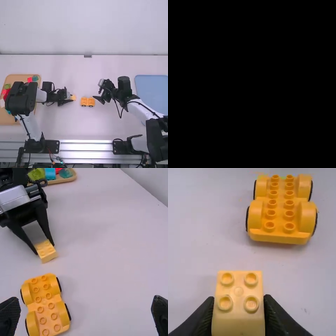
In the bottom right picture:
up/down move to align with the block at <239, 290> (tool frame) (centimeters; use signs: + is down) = -1.0
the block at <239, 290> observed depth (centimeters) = 9.1
